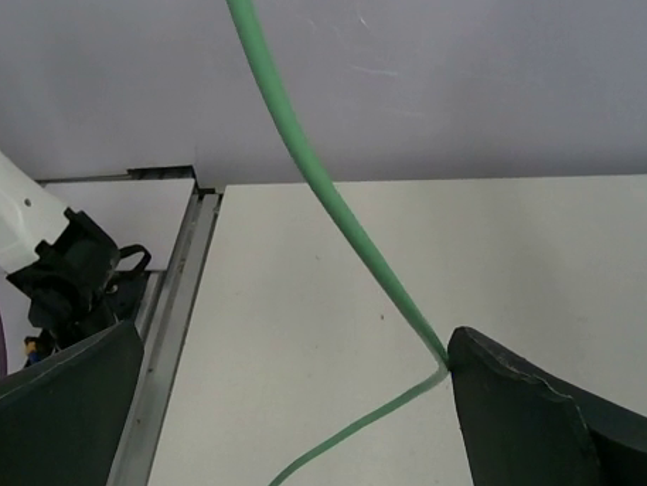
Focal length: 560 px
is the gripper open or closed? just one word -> open
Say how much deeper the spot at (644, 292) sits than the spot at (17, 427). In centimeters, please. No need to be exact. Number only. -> 51
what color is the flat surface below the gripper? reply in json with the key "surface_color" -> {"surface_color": "white"}
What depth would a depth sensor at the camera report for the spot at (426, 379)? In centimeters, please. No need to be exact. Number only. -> 52
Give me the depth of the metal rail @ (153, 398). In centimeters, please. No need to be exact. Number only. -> 53
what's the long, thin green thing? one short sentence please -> it looks like a green cable or cord.
